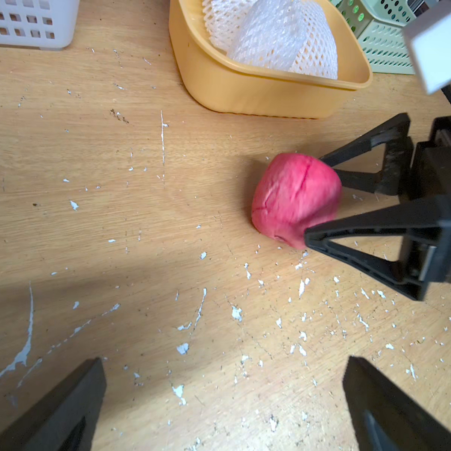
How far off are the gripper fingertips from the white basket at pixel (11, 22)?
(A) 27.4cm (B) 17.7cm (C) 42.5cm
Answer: (A) 27.4cm
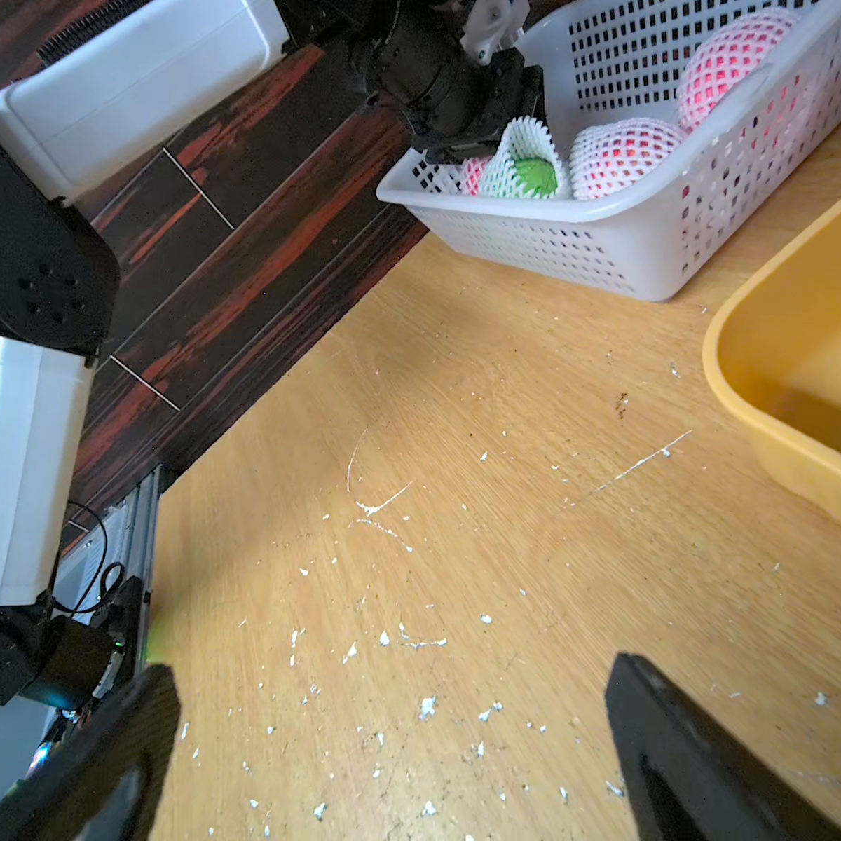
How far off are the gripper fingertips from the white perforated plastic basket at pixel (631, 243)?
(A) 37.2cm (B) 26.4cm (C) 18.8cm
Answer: (B) 26.4cm
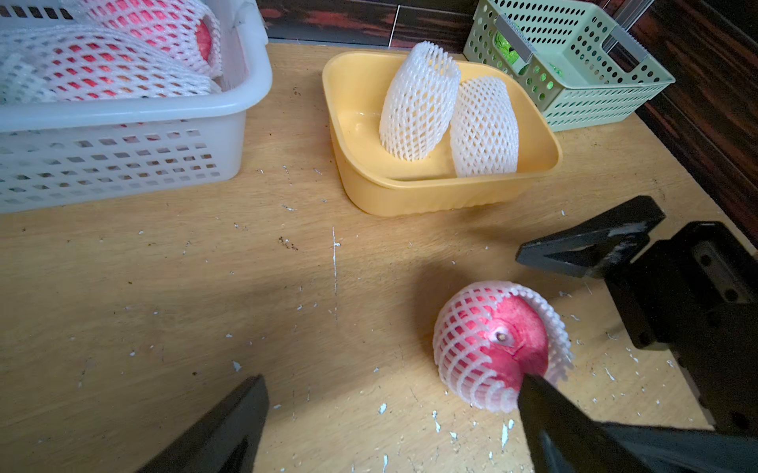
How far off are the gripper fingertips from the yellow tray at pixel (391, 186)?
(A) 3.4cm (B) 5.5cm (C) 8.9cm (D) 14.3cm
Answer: (D) 14.3cm
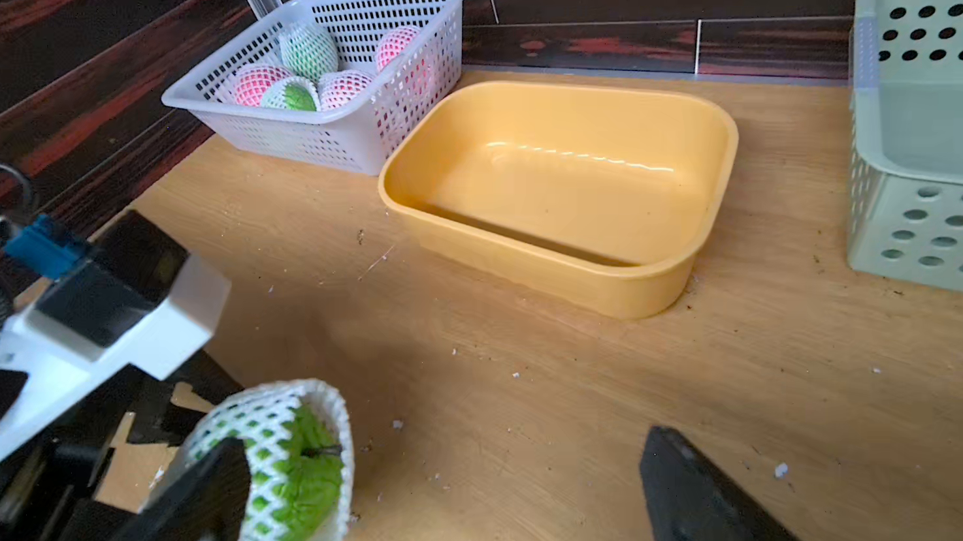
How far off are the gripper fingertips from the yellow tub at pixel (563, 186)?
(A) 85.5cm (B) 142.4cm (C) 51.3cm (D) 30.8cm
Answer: (D) 30.8cm
